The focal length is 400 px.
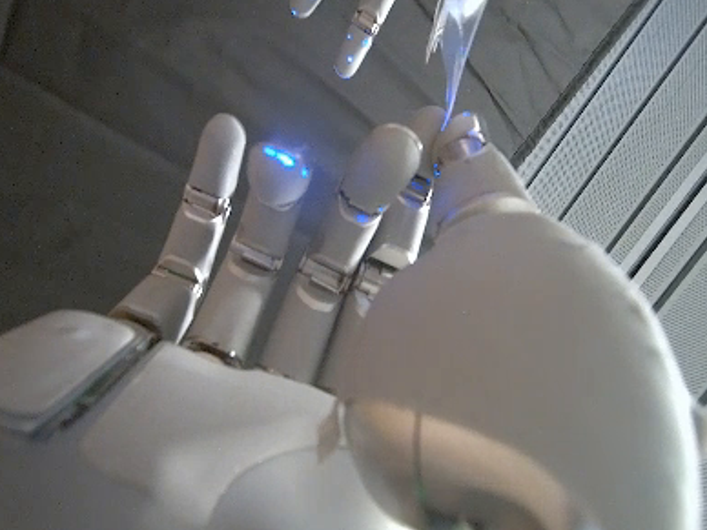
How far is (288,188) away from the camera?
0.11m

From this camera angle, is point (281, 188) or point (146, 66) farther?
point (146, 66)

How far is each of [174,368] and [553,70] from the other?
88.1 centimetres

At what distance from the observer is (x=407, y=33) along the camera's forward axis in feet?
2.03

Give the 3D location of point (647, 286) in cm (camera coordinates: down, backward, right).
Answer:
(6.1, -128.3, 86.0)

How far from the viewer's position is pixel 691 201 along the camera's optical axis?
1.28 metres

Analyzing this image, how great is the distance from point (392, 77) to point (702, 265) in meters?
1.11

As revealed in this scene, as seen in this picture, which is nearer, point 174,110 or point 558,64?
point 174,110

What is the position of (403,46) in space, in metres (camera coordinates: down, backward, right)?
(-0.303, -0.624, 0.072)

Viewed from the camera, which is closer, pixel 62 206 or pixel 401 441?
pixel 401 441

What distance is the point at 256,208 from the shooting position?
11.3 centimetres

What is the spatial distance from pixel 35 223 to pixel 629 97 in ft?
5.76

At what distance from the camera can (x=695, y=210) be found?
49.76 inches

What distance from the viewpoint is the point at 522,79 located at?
75.3cm

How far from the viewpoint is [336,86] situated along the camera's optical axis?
0.60 meters

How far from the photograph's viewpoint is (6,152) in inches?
17.29

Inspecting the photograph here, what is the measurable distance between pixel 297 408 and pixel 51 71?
54.1 cm

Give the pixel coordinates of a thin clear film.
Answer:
(454, 31)
